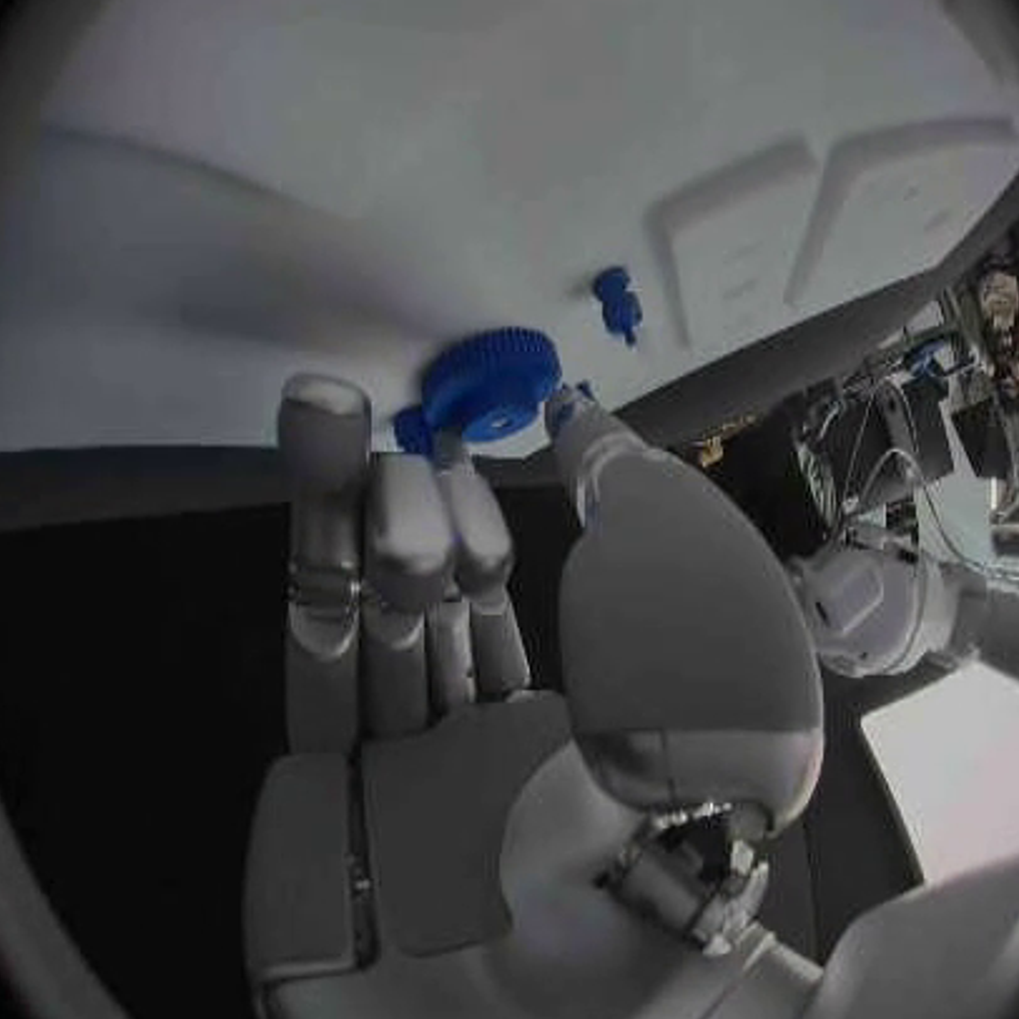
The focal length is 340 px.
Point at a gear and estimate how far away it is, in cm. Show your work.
Position in the image: (488, 385)
Edge pixels: (416, 400), (562, 370)
Span in pixels = √((562 − 416)² + (400 − 370)²) = 149 px
Actual span ≈ 5.9 cm
Depth = focal length × actual span ÷ span in pixels = 340 × 5.9 ÷ 149 = 13.5 cm
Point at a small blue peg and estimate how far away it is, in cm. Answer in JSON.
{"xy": [613, 292], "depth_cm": 10.2}
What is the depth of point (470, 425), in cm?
13.2
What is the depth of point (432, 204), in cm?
6.1
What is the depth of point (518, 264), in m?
0.089
